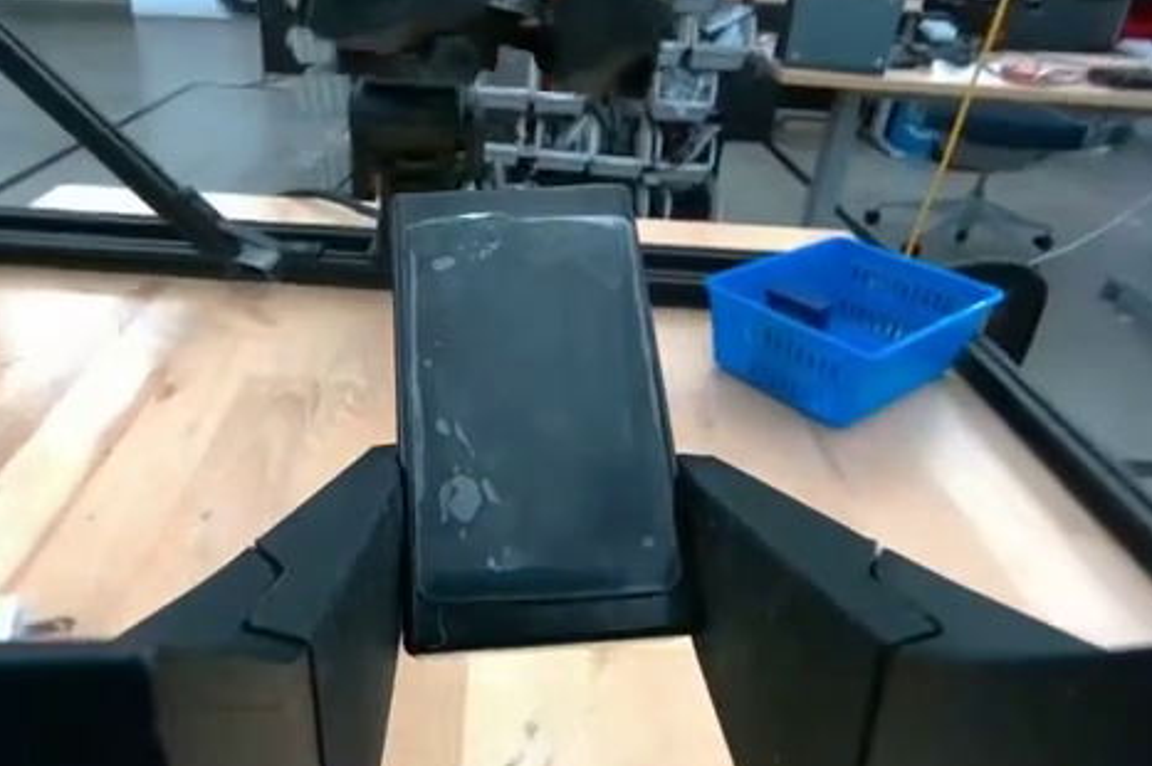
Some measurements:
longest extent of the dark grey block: 5.8 centimeters
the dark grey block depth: 9.8 centimeters
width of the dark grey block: 3.3 centimeters
